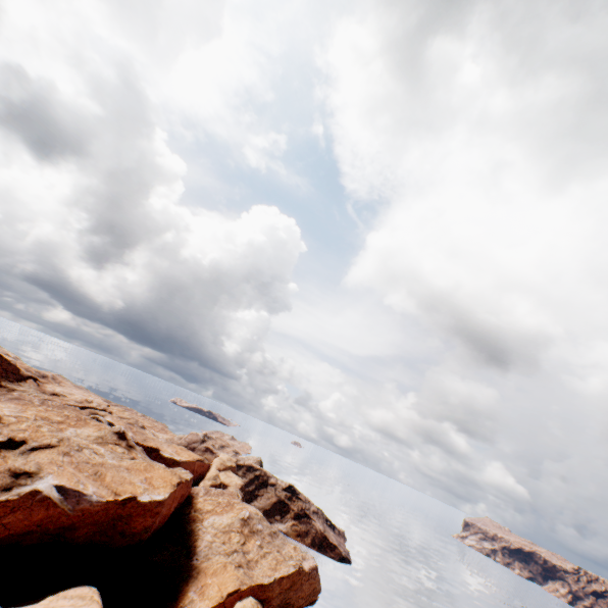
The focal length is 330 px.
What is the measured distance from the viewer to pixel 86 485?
34.3 meters

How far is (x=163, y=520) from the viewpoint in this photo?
4604 centimetres

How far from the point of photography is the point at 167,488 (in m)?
43.4

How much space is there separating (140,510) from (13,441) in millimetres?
16438

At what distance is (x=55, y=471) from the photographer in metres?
32.9

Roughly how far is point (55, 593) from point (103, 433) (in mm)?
32723

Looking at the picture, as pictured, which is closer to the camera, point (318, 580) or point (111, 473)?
point (111, 473)

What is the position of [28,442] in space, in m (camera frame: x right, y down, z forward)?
(-32.56, 16.39, 38.34)

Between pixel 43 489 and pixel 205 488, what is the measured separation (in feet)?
133

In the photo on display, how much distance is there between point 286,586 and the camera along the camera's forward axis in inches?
1726

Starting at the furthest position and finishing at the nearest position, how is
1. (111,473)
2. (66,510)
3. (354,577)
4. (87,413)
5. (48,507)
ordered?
(354,577)
(87,413)
(111,473)
(66,510)
(48,507)

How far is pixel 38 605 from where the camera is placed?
79.7 ft

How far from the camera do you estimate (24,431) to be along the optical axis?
3927 centimetres

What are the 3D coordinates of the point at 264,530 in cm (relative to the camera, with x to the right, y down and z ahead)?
(-663, 3815, 5400)

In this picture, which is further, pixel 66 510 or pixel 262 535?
pixel 262 535

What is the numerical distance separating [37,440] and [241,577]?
30256 millimetres

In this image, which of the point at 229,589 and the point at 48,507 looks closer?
the point at 48,507

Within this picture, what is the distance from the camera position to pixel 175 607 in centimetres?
3626

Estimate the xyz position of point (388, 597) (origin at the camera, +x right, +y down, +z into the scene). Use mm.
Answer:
(17699, 62116, 67715)

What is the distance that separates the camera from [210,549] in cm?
4655

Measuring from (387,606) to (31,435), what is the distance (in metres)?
70.4

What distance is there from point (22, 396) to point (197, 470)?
37.3 metres

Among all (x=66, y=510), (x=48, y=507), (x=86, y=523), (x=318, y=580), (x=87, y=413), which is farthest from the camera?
(x=87, y=413)
